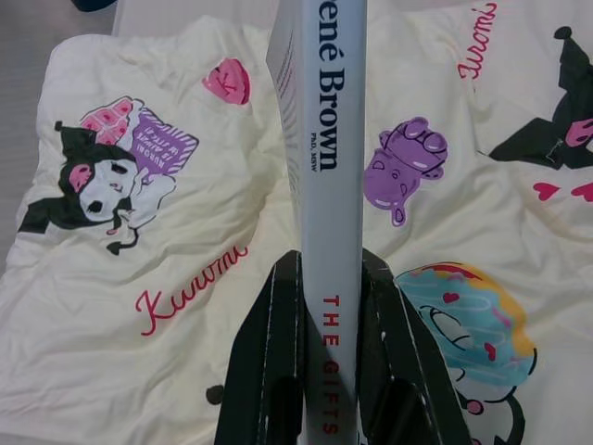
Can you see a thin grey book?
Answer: Yes.
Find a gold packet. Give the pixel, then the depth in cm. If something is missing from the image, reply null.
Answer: null
